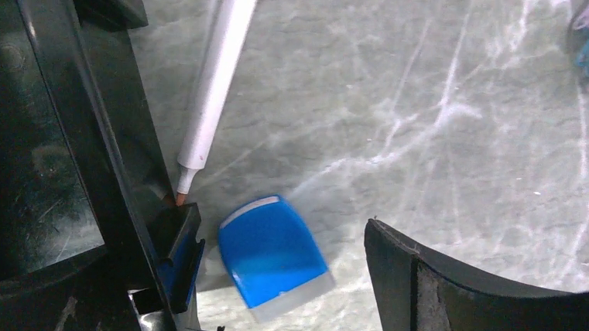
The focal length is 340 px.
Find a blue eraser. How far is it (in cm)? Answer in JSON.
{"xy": [273, 261], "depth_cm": 15.4}
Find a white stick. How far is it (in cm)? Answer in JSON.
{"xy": [203, 137], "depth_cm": 15.3}
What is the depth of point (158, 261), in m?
0.09
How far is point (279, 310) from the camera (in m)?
0.16
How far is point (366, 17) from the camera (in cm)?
15.3
